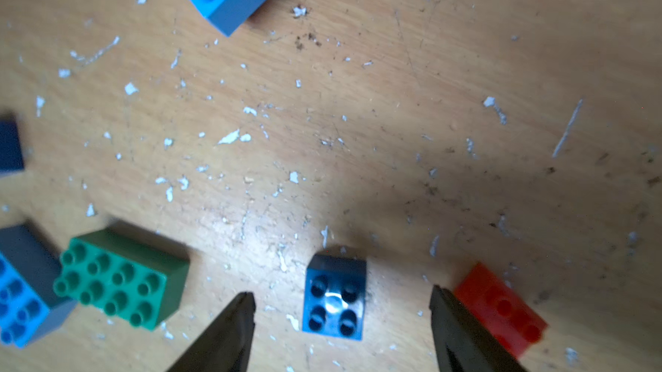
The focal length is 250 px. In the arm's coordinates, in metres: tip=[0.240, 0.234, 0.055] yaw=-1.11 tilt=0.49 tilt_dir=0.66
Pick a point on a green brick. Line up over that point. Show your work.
Green brick: pixel (119, 276)
Where the gripper would land: (344, 268)
Offset right in the image ~ -0.126 m
Offset up in the image ~ -0.009 m
Image right, in the arm's axes = (cos(yaw), sin(yaw)) = (cos(-1.11), sin(-1.11)) = (0.445, -0.896)
Image up, in the arm's axes = (-sin(yaw), cos(yaw)) = (0.896, 0.445)
Move = offset right * image right + offset up * image up = -0.126 * (0.445, -0.896) + (-0.009) * (0.896, 0.445) = (-0.064, 0.109) m
Target = tip + move = (0.240, 0.234) + (-0.064, 0.109) = (0.176, 0.343) m
Length of the move = sqrt((-0.064)**2 + 0.109**2) = 0.126 m
Lined up to begin with (within 0.02 m)? 0.126 >= 0.02, so no
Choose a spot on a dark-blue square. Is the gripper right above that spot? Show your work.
Dark-blue square: pixel (335, 280)
Where the gripper would land: (344, 268)
Offset right in the image ~ -0.004 m
Offset up in the image ~ -0.006 m
Image right, in the arm's axes = (cos(yaw), sin(yaw)) = (cos(-1.11), sin(-1.11)) = (0.445, -0.896)
Image up, in the arm's axes = (-sin(yaw), cos(yaw)) = (0.896, 0.445)
Move = offset right * image right + offset up * image up = -0.004 * (0.445, -0.896) + (-0.006) * (0.896, 0.445) = (-0.007, 0.001) m
Target = tip + move = (0.240, 0.234) + (-0.007, 0.001) = (0.233, 0.235) m
Length of the move = sqrt((-0.007)**2 + 0.001**2) = 0.007 m
Lined up (within 0.02 m)? 0.007 < 0.02, so yes
